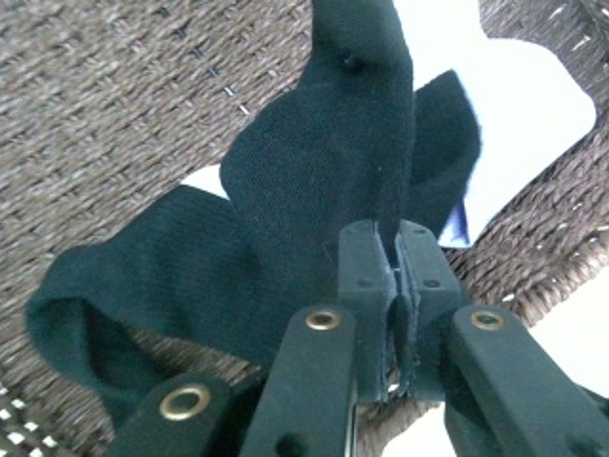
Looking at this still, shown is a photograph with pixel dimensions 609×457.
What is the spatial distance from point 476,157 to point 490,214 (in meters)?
0.03

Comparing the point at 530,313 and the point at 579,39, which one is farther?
the point at 579,39

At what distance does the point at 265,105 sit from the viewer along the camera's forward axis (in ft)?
0.74

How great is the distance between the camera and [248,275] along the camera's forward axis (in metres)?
0.21

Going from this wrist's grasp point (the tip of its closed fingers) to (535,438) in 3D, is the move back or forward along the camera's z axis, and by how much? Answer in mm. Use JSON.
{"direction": "back", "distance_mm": 67}

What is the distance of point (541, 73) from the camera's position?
199mm

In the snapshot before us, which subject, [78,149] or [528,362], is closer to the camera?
[528,362]

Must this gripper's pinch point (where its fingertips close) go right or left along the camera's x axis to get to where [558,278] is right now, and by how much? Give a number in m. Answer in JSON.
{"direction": "right", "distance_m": 0.062}

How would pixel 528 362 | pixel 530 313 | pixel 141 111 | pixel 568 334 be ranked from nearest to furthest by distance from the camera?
pixel 528 362 → pixel 530 313 → pixel 141 111 → pixel 568 334

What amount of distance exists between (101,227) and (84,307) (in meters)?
0.05

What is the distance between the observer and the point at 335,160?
18.4 cm

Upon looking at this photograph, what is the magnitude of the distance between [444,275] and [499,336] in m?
0.02

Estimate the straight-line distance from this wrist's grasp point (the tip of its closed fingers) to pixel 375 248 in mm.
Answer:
12

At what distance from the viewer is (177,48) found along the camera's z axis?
0.22 metres

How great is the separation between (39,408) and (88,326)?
0.08 m

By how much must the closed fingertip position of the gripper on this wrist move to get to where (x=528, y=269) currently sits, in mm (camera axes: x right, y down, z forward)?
(62, 8, 32)

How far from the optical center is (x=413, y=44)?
214 millimetres

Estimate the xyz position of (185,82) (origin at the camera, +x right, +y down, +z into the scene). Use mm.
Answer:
(-61, -76, 221)

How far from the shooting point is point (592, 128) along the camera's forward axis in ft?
0.70

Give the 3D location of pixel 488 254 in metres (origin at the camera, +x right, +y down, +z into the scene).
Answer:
(0.081, 0.011, 0.176)

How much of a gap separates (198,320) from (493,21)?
228 mm

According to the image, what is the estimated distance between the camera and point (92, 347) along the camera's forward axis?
18.9 cm

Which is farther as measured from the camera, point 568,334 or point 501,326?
point 568,334

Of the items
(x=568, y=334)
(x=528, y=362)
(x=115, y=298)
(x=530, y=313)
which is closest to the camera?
(x=528, y=362)

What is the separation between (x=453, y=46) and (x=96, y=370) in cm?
23.3

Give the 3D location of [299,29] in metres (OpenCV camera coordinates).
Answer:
(-0.002, -0.106, 0.222)

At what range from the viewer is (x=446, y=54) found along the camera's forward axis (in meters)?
0.21
